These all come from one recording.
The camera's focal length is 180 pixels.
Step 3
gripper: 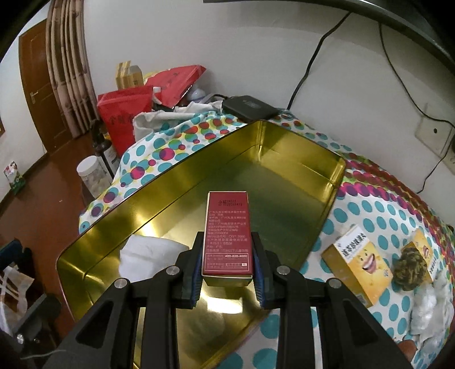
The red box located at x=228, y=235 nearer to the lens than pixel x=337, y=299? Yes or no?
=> no
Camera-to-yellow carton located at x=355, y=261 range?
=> 5.2 inches
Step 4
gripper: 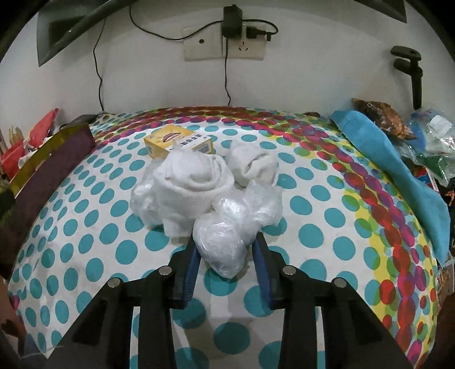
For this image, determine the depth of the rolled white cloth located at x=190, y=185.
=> 4.2 inches
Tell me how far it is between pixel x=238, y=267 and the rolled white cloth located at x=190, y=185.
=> 2.4 inches
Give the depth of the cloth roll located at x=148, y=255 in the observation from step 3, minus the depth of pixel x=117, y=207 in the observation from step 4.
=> -1.9 inches
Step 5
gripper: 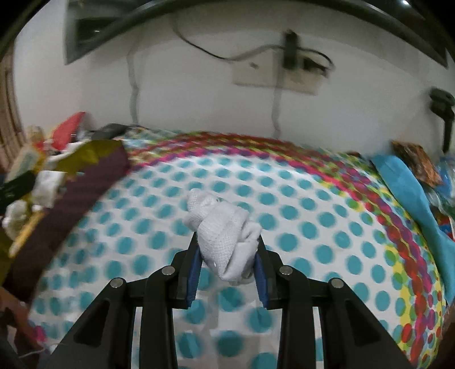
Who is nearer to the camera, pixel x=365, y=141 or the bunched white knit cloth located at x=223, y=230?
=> the bunched white knit cloth located at x=223, y=230
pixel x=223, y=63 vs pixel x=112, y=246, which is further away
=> pixel x=223, y=63
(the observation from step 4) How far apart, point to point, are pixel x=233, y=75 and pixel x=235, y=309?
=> 15.7 inches
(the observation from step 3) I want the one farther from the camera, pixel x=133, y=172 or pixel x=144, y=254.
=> pixel x=133, y=172
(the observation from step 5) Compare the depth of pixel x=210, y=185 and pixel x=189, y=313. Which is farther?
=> pixel x=210, y=185
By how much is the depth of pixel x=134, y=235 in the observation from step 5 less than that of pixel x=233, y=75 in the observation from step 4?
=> 5.1 inches
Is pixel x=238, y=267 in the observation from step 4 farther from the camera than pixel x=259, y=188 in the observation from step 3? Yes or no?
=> no
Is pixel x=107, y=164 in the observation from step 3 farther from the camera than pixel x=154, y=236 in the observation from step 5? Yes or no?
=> yes
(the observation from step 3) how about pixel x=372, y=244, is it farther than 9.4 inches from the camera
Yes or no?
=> no
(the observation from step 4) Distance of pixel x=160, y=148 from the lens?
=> 7.8 inches
